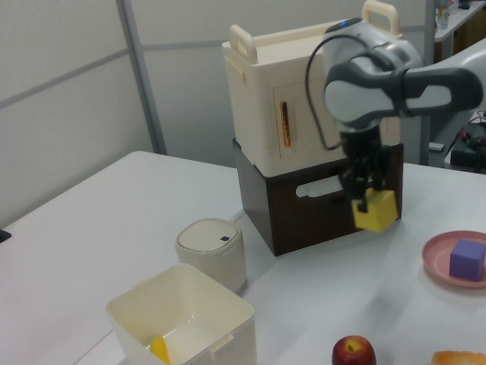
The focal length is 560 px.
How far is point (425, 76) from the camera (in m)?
0.746
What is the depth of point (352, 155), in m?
1.031
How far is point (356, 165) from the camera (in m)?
1.037
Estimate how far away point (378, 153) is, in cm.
107.9
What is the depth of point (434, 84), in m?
0.741
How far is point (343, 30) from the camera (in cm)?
90.7
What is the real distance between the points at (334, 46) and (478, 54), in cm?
27.6
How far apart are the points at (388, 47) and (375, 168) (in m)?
0.268
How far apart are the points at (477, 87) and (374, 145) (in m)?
0.316
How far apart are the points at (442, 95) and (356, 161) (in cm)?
30.9
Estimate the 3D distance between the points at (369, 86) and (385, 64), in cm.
6.8
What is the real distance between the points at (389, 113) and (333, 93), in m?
0.093
